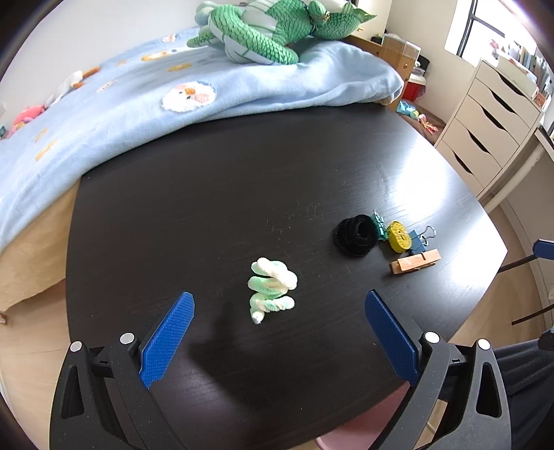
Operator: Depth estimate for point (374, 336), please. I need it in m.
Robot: 0.147 m
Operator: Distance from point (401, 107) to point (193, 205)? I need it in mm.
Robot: 1328 mm
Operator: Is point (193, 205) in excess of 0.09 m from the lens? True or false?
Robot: true
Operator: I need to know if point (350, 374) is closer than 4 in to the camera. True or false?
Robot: false
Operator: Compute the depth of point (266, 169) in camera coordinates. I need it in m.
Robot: 0.228 m
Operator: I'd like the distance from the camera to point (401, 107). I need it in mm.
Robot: 951 mm
